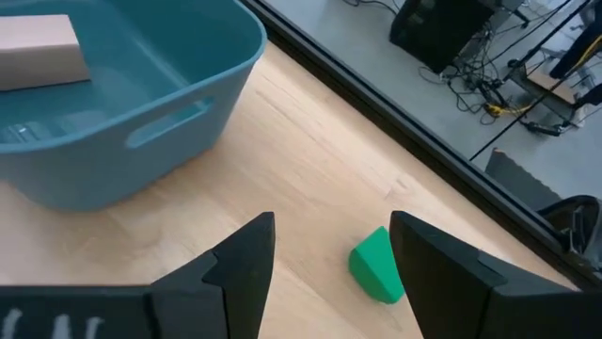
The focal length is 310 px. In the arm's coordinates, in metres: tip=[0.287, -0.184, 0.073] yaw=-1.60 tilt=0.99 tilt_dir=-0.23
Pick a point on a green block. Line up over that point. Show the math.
Green block: at (375, 266)
Where the gripper would land: (276, 282)
Offset right in the picture ≈ 0.055 m
Offset up in the picture ≈ 0.009 m
Picture right, in the arm's axes = (cos(yaw), sin(yaw)) = (cos(-1.60), sin(-1.60)) = (-0.029, -1.000)
Picture up, in the arm's axes = (-sin(yaw), cos(yaw)) = (1.000, -0.029)
Move = offset right · picture right + offset up · picture up = 0.055 · (-0.029, -1.000) + 0.009 · (1.000, -0.029) = (0.007, -0.055) m
Target = tip + move = (0.287, -0.184) + (0.007, -0.055) = (0.294, -0.239) m
Distance to move = √(0.007² + (-0.055)²) = 0.055 m
Lined up before moving (within 0.02 m)? 0.055 ≥ 0.02, so no
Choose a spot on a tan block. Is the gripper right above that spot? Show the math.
Tan block: at (38, 51)
Where the gripper would land: (276, 282)
Offset right in the picture ≈ -0.154 m
Offset up in the picture ≈ 0.109 m
Picture right, in the arm's axes = (cos(yaw), sin(yaw)) = (cos(-1.60), sin(-1.60)) = (-0.029, -1.000)
Picture up, in the arm's axes = (-sin(yaw), cos(yaw)) = (1.000, -0.029)
Move = offset right · picture right + offset up · picture up = -0.154 · (-0.029, -1.000) + 0.109 · (1.000, -0.029) = (0.113, 0.151) m
Target = tip + move = (0.287, -0.184) + (0.113, 0.151) = (0.400, -0.033) m
Distance to move = √(0.113² + 0.151²) = 0.189 m
Lined up (within 0.02 m)? 0.189 ≥ 0.02, so no
